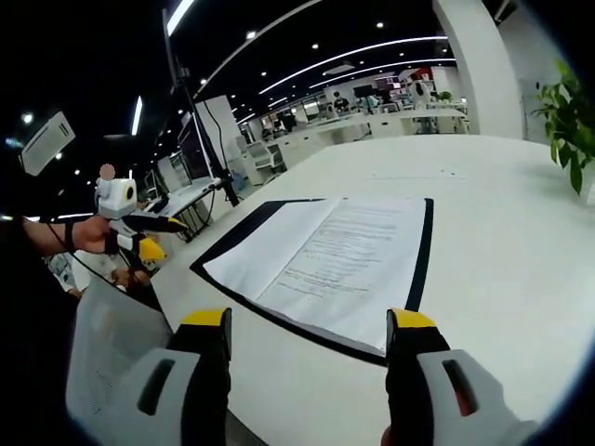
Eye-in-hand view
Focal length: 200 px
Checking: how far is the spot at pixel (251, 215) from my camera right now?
around 58 centimetres
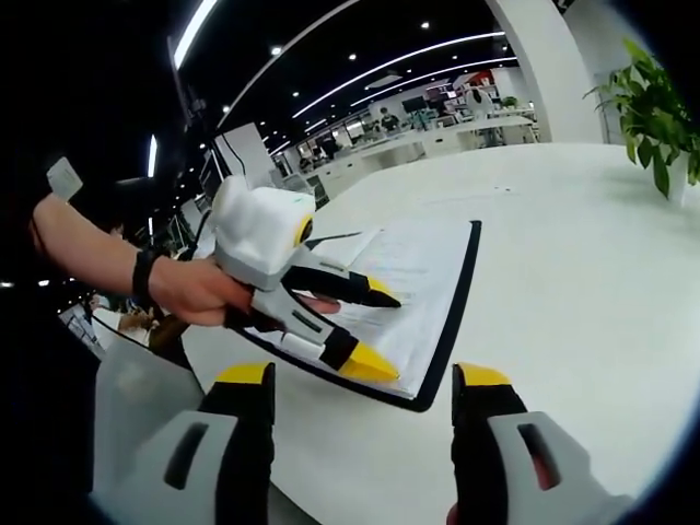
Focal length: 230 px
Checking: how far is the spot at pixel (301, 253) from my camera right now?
around 23 centimetres
